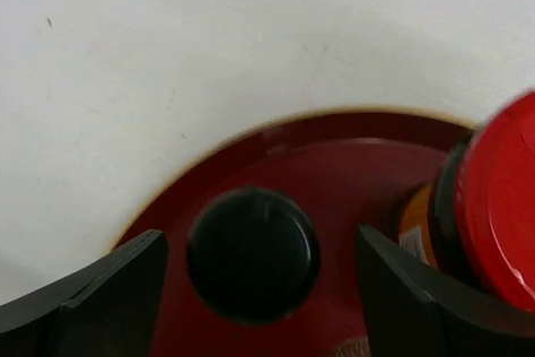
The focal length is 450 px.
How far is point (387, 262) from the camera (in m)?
0.108
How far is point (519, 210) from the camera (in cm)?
10.3
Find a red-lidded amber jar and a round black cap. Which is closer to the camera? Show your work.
Red-lidded amber jar: at (524, 216), depth ≈ 10.2 cm
Round black cap: at (253, 251), depth ≈ 12.6 cm
Comparison: 10.2 < 12.6
Closer to the camera: red-lidded amber jar
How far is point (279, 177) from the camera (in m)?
0.246
